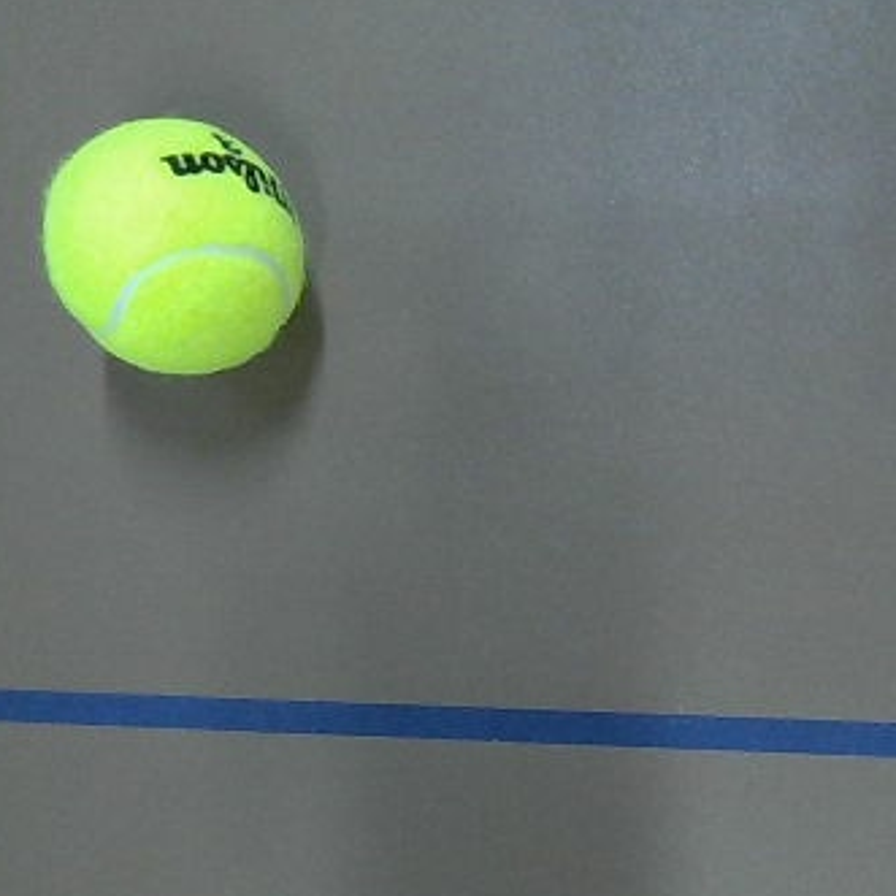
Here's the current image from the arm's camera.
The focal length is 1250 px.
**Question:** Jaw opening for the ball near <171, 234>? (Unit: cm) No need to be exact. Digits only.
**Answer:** 7

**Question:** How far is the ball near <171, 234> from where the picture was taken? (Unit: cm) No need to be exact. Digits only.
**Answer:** 32

